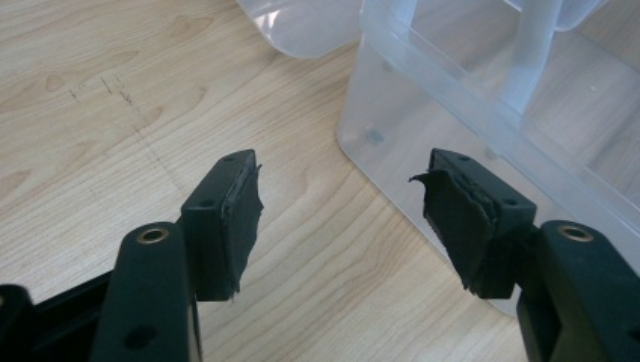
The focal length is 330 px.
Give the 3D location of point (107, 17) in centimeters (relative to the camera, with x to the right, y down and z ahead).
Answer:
(-16.6, -12.9, 25.5)

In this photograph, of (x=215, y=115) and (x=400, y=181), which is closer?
(x=400, y=181)

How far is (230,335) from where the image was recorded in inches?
6.44

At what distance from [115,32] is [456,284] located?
0.30 meters

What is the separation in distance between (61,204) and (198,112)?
0.317 ft

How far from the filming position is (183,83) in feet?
0.77

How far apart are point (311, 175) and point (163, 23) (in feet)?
0.59

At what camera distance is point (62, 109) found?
0.696 ft

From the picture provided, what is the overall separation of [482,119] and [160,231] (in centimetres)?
11.6

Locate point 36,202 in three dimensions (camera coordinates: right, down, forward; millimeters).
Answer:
(-158, 13, 182)

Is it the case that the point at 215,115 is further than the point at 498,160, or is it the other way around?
the point at 215,115

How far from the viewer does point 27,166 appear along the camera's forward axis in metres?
0.19

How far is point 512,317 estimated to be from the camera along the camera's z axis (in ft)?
0.61

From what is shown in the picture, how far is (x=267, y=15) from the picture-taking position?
282 mm

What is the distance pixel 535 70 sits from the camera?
0.371ft

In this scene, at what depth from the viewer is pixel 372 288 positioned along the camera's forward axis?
0.18 m

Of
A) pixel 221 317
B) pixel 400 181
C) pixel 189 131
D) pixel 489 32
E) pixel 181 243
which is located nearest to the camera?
pixel 181 243

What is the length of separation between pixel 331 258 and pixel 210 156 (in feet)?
0.33

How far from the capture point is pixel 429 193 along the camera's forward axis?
0.361 ft

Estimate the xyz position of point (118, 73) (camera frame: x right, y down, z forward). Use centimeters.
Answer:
(-14.3, -7.7, 23.1)

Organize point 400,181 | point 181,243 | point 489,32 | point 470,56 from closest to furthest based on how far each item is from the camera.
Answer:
1. point 181,243
2. point 400,181
3. point 470,56
4. point 489,32

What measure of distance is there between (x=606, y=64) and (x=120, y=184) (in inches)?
17.07
